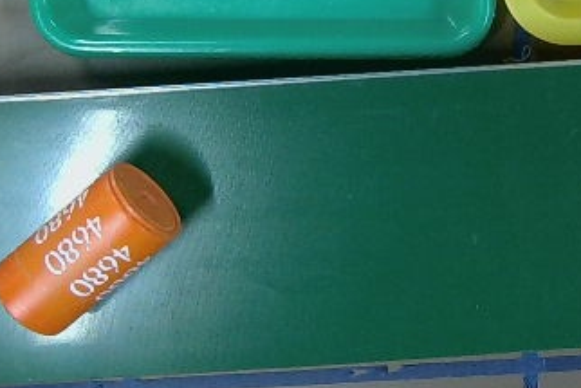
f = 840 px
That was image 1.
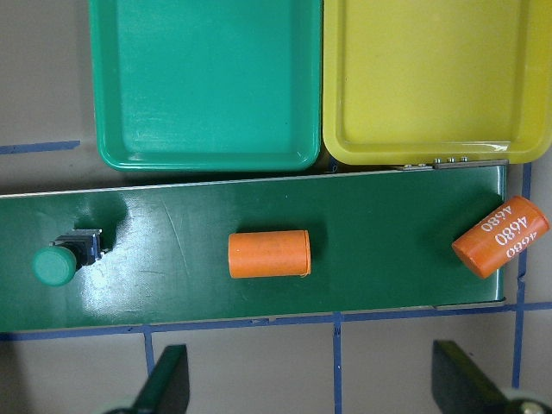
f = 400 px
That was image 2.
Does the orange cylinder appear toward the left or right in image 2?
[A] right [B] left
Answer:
A
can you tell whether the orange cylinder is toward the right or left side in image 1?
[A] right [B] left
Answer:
B
